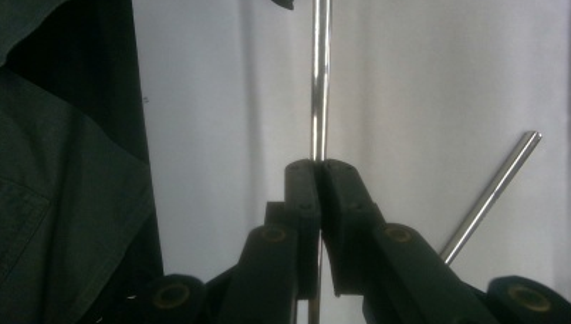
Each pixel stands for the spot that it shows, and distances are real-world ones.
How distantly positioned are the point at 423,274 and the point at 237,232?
0.130 meters

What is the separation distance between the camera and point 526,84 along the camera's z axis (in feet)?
0.596

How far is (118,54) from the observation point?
20.7 centimetres

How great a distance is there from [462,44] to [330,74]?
0.263 ft

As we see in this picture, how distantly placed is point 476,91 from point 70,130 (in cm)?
26.4

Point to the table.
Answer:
(414, 115)

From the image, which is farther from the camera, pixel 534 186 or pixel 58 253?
pixel 58 253

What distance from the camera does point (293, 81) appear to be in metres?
0.170

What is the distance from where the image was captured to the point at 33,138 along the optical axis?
20.2cm

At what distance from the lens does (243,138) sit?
0.170 m

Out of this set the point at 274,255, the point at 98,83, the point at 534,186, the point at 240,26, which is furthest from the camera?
the point at 98,83

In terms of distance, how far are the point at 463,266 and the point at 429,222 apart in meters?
0.037

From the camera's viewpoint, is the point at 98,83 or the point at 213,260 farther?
the point at 98,83

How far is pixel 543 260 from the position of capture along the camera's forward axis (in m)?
0.192

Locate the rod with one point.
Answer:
(318, 84)

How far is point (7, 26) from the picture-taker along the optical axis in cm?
18.5

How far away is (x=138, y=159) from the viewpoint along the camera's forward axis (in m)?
0.218

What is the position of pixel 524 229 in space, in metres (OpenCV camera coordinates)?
(0.150, 0.042, 0.189)

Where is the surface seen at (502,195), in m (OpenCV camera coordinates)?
(0.133, 0.021, 0.186)
